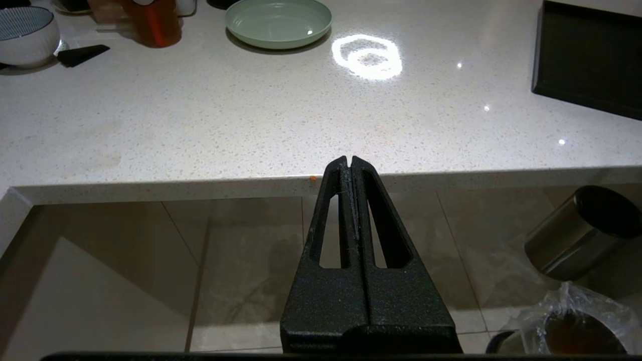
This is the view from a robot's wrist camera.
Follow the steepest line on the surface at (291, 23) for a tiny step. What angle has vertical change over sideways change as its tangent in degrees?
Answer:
4
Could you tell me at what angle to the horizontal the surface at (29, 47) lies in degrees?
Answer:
79
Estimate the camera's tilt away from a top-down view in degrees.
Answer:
40
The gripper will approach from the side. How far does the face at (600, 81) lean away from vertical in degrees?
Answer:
90
